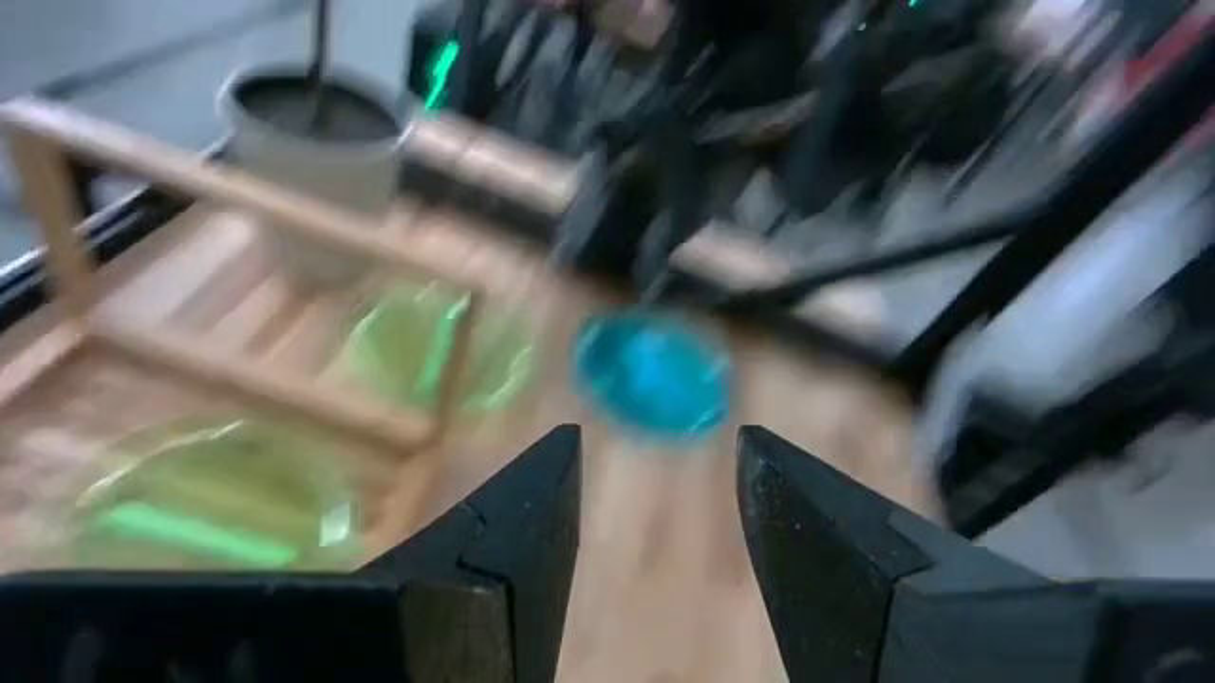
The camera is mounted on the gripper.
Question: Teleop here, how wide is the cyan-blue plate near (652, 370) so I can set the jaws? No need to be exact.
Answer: roughly 157 millimeters

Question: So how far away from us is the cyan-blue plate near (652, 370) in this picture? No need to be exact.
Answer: roughly 588 millimeters

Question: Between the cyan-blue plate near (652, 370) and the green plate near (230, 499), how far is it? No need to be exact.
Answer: roughly 354 millimeters

